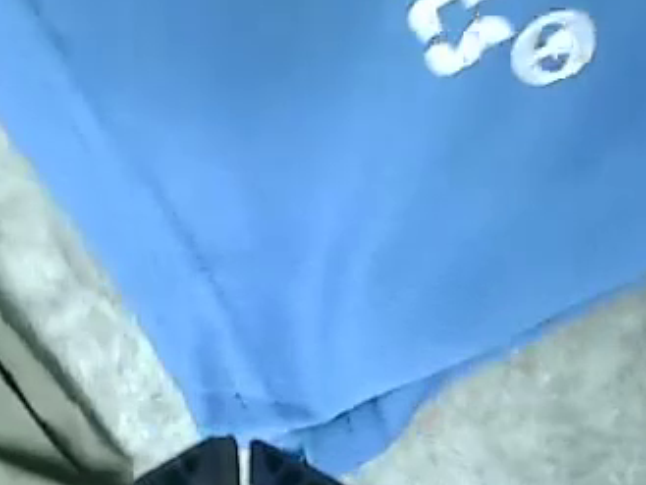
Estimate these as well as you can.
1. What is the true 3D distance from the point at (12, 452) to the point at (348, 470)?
about 7.9 cm
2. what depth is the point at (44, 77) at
about 17.8 cm
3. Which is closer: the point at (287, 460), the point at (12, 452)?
the point at (287, 460)
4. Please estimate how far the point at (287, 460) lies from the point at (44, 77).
about 9.6 cm
